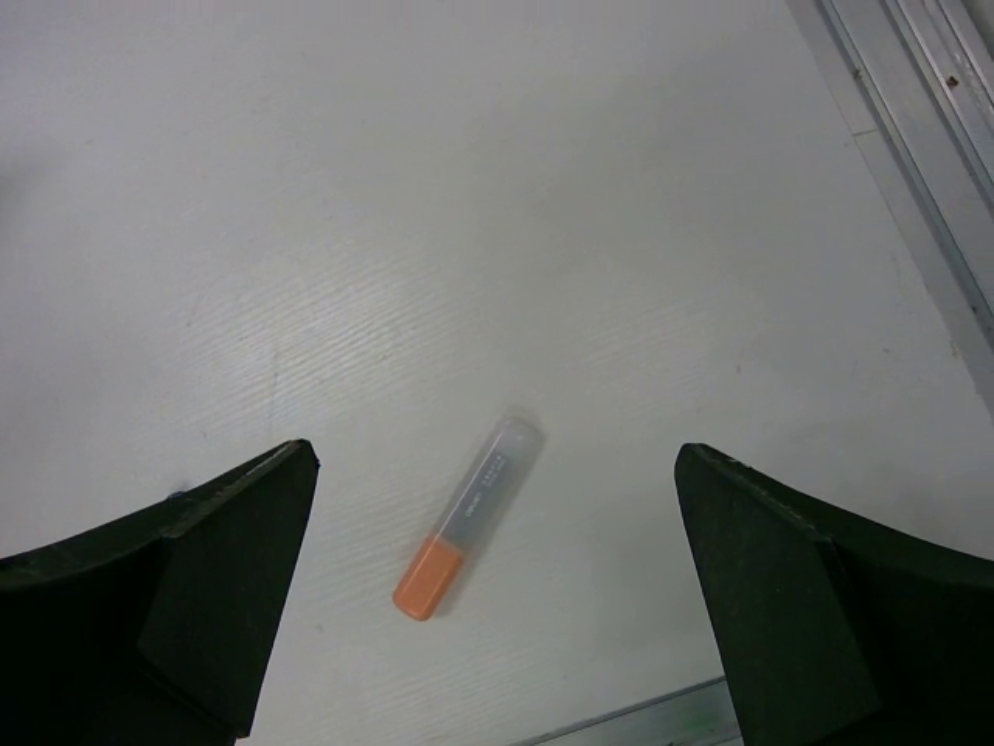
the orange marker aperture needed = 2.2 cm
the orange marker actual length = 11.8 cm
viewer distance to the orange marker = 33.2 cm
